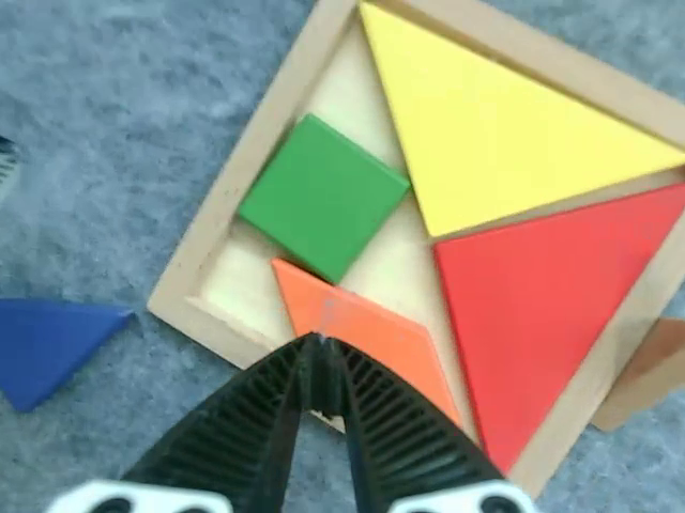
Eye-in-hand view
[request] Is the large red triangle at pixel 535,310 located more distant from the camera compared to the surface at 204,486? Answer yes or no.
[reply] yes
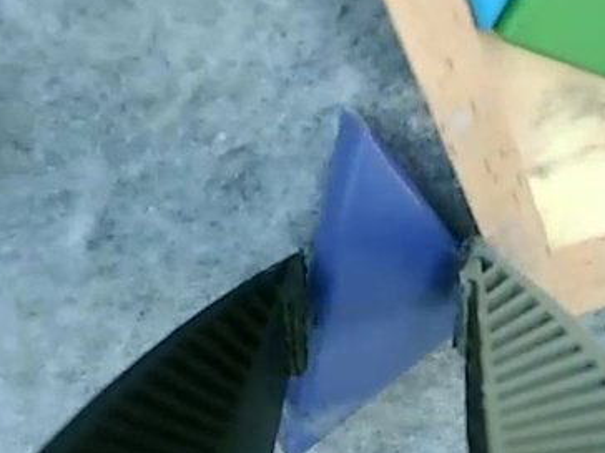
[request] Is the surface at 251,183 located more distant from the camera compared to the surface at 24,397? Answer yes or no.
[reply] no
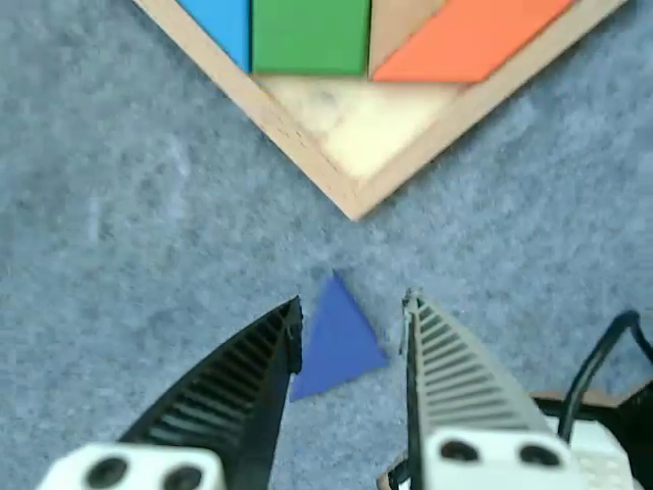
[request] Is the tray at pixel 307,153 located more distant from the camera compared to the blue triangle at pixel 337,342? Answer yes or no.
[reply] no
